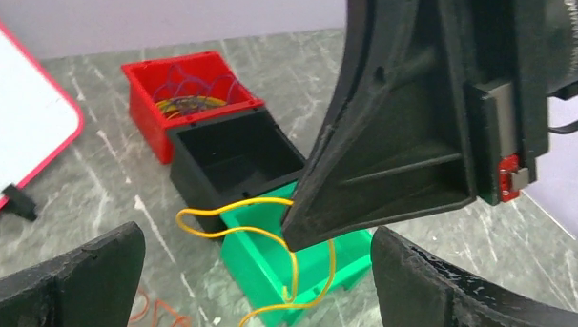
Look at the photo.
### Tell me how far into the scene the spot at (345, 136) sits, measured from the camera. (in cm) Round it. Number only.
16

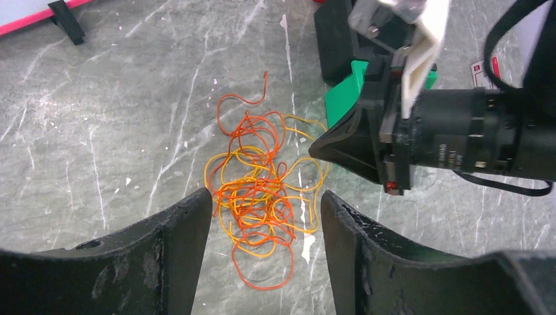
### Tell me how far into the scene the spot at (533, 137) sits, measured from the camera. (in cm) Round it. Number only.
16

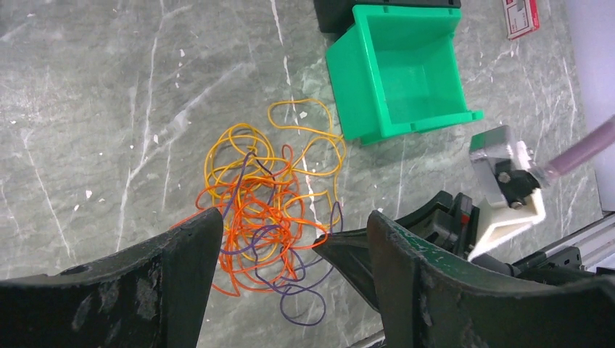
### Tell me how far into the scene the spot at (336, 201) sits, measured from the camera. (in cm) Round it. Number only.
34

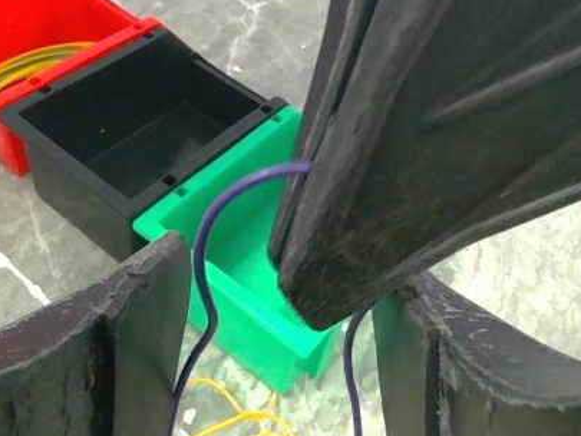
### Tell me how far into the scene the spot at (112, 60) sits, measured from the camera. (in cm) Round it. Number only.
42

